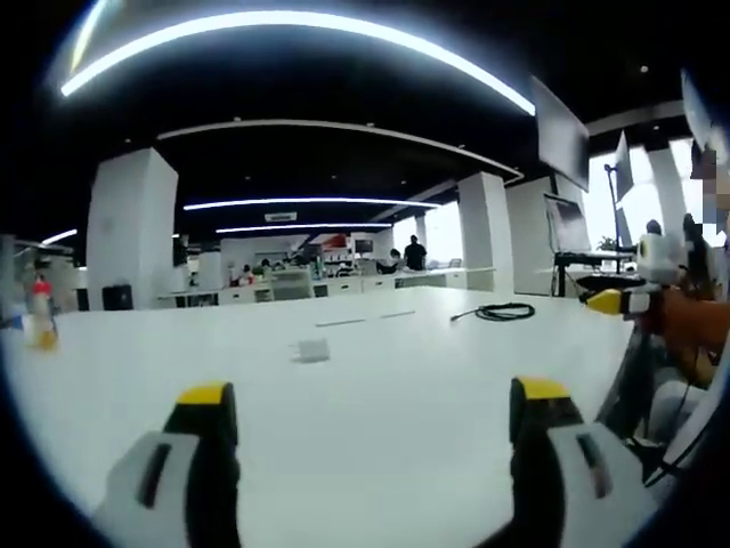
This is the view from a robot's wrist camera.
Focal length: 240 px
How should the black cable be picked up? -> Grip the coiled part gently from above and lift it slowly so that it doesn't unravel or snag.
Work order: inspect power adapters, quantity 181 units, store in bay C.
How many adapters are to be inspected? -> The work order calls for 181 units to be inspected.
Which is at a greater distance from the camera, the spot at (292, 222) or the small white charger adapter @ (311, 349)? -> the spot at (292, 222)
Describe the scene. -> A gripper with two yellow-tipped jaws faces a white table holding a small white block-like adapter, a coiled black cable and a couple of thin sticks. Another gripper is held at the right, and a bottle-like object with a red top stands at the left. Behind the table are white pillars, desks, people and bright strip lights.
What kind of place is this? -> It looks like a large open-plan office or workspace with white tables and a dark ceiling.
